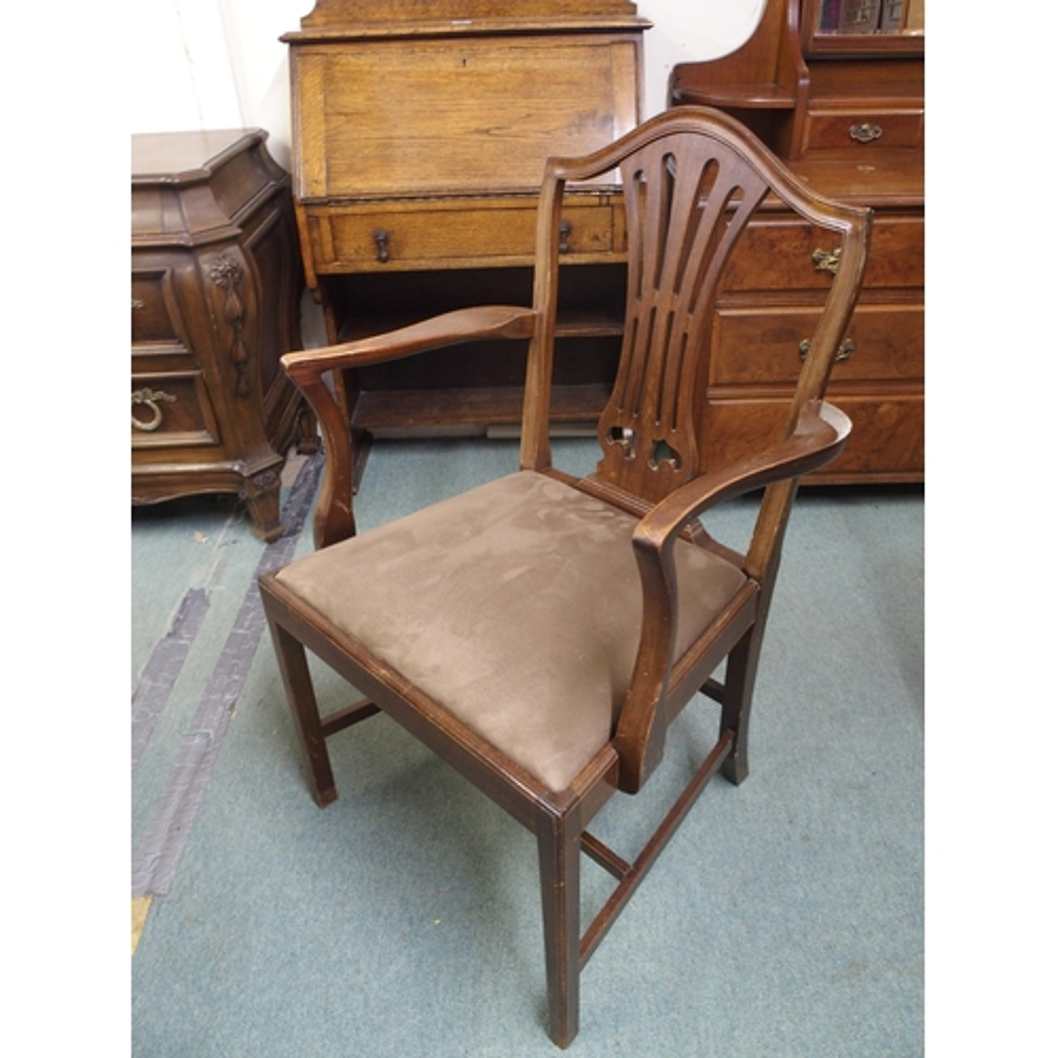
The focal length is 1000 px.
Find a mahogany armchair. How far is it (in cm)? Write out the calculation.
Position in the image: (566, 557)
Endpoints: (553, 1040), (737, 125)
Apparent span = sqrt((737 - 553)**2 + (1040 - 125)**2) = 933 px
Physical span ~ 104.3 cm
Depth = focal length * physical span / apparent span = 1000 * 104.3 / 933 = 111.8 cm
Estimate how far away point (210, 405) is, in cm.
178.5
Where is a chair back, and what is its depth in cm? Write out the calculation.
Position in the image: (680, 288)
Endpoints: (616, 487), (731, 119)
Apparent span = sqrt((731 - 616)**2 + (487 - 119)**2) = 386 px
Physical span ~ 45.8 cm
Depth = focal length * physical span / apparent span = 1000 * 45.8 / 386 = 118.7 cm
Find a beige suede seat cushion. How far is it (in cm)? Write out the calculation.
Position in the image: (508, 612)
Endpoints: (280, 574), (690, 642)
Apparent span = sqrt((690 - 280)**2 + (642 - 574)**2) = 416 px
Physical span ~ 45.8 cm
Depth = focal length * physical span / apparent span = 1000 * 45.8 / 416 = 110.1 cm
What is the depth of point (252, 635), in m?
1.707
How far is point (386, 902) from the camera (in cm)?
127.2
